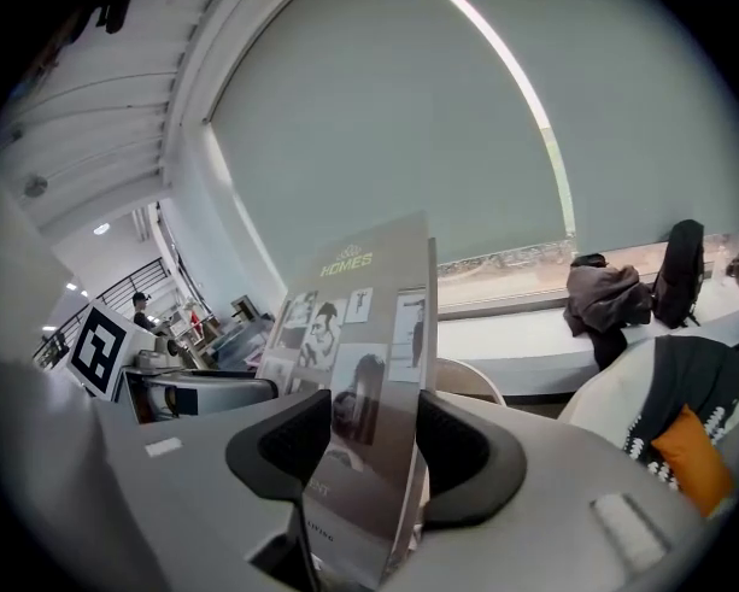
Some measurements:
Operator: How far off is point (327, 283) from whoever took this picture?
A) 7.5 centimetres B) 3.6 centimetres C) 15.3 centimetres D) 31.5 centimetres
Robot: C
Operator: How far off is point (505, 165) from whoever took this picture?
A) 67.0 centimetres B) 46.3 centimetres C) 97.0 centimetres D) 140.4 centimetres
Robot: B
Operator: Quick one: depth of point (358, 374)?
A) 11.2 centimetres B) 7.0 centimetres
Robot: A
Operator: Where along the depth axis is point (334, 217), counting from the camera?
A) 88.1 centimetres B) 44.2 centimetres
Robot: A
